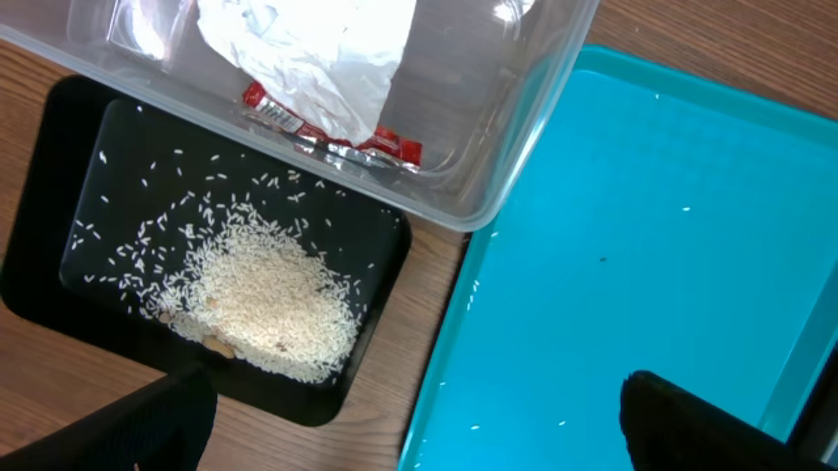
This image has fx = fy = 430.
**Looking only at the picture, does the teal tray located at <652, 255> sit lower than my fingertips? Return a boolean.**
false

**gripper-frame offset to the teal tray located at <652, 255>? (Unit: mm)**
right by 187 millimetres; down by 91 millimetres; forward by 228 millimetres

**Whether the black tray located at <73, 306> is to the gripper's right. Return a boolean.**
false

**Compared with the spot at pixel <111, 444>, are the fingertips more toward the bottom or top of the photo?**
top

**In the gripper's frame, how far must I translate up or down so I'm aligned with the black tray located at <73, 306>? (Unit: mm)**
down by 132 millimetres

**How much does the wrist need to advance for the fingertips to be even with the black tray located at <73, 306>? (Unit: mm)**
214 millimetres

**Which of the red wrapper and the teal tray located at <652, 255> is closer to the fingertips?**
the red wrapper

